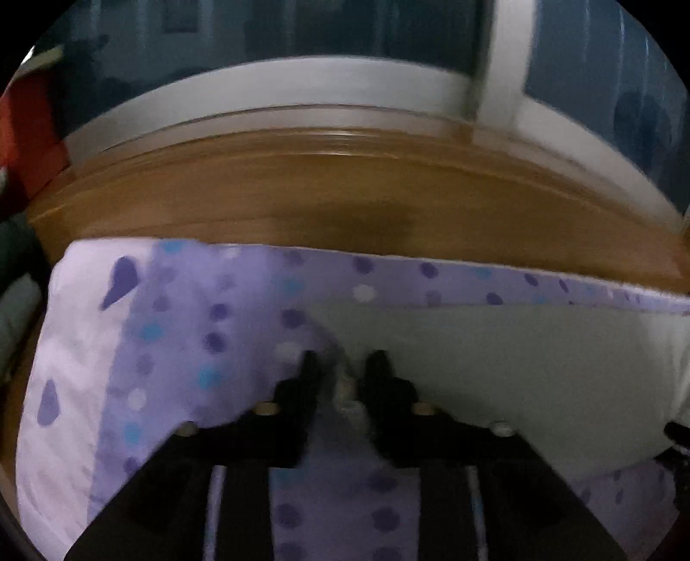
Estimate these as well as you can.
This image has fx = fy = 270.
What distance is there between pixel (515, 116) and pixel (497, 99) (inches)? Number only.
1

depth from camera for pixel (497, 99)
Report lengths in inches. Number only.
6

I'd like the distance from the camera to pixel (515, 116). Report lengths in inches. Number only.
7

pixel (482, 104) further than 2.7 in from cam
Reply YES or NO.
YES.

